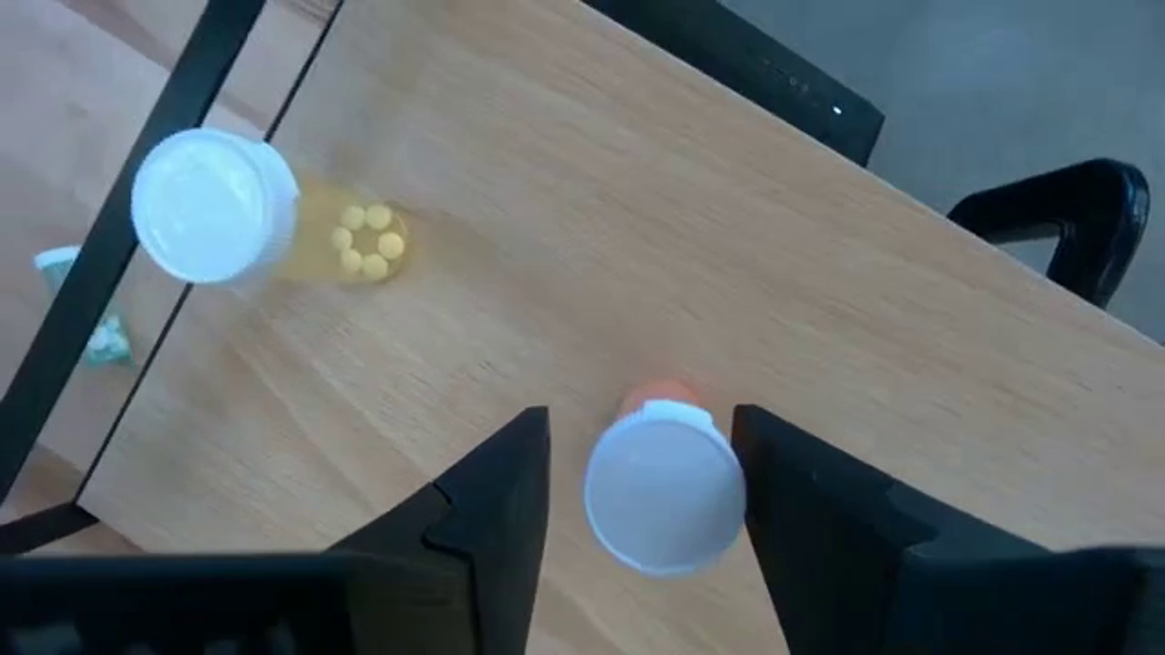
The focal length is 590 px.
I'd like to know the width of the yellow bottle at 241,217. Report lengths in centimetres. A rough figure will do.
2 centimetres
